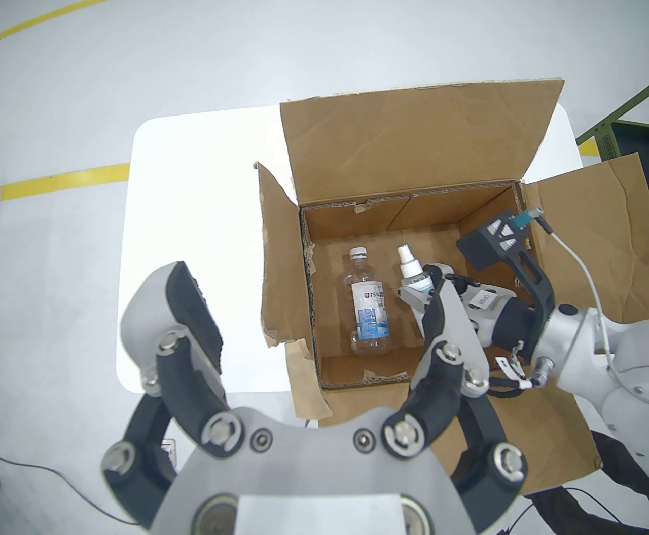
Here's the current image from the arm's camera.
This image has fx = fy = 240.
The distance separating the blue label near (368,314) and the open cardboard box near (420,131) is roughly 259 mm.
The distance between the lens and the white-capped spray bottle near (411,269) is 340 mm.
The depth of the blue label near (368,314) is 388 mm.
